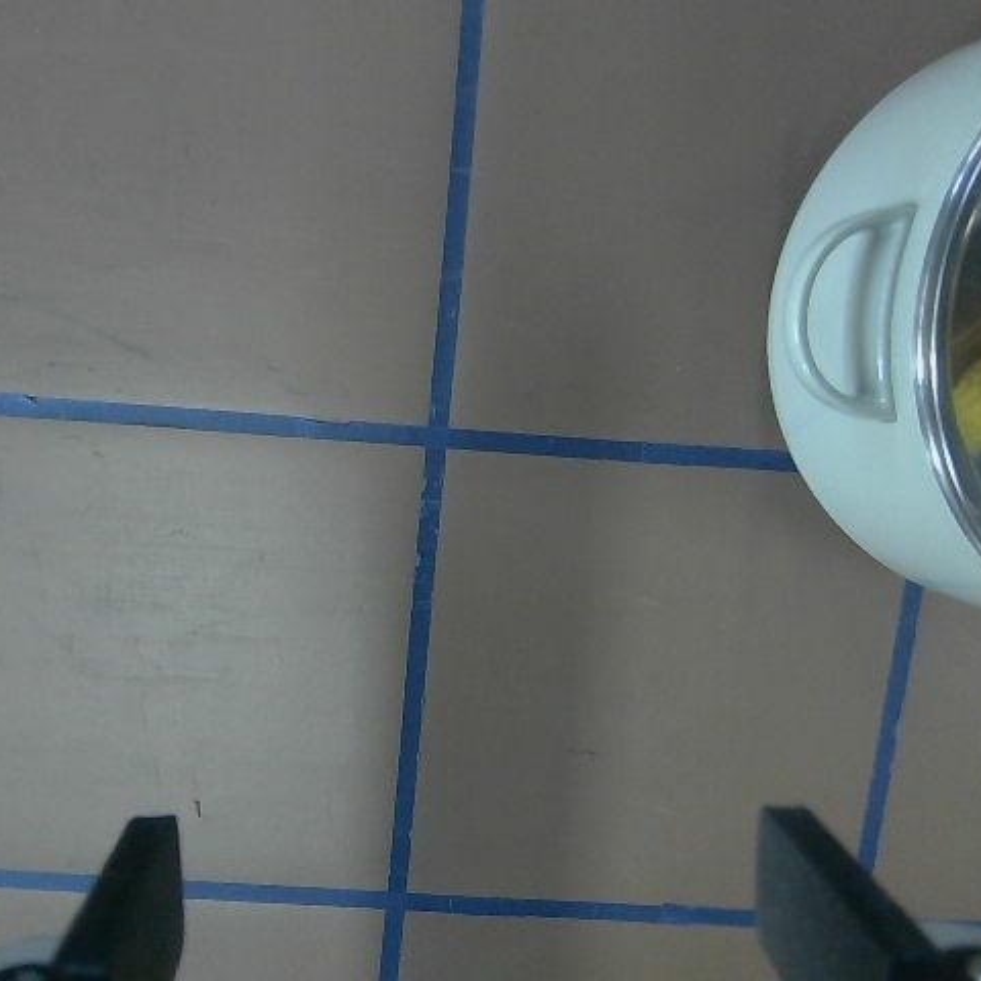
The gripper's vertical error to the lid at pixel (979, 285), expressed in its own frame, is 0.121 m up.
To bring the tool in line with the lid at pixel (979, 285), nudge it right.
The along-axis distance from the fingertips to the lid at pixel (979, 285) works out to 0.259 m.
